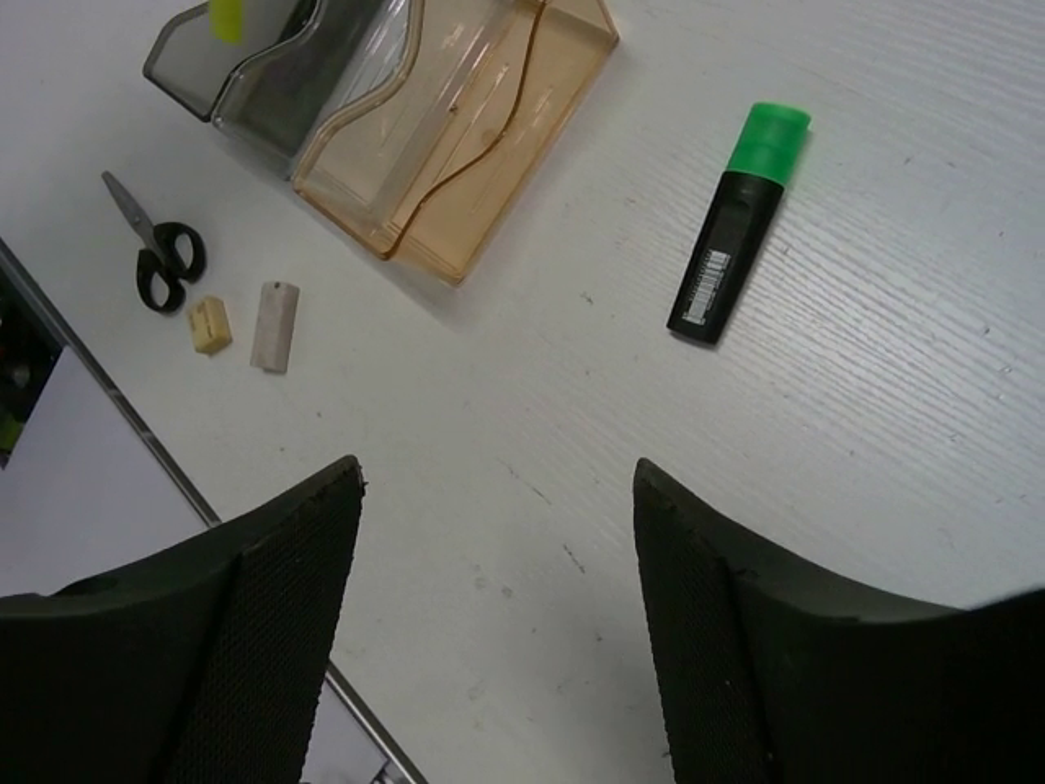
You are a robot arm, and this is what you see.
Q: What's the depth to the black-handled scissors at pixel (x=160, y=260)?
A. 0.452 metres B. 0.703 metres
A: A. 0.452 metres
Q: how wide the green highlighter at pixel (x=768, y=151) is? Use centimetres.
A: 2.6 centimetres
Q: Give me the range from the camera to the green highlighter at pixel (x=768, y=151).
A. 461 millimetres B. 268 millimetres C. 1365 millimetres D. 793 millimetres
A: B. 268 millimetres
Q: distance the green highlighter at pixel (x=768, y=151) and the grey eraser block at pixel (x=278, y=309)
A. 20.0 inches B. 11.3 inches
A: B. 11.3 inches
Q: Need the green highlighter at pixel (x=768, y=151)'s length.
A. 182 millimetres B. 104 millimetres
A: B. 104 millimetres
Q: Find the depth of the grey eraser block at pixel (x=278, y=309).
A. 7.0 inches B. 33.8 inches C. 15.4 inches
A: C. 15.4 inches
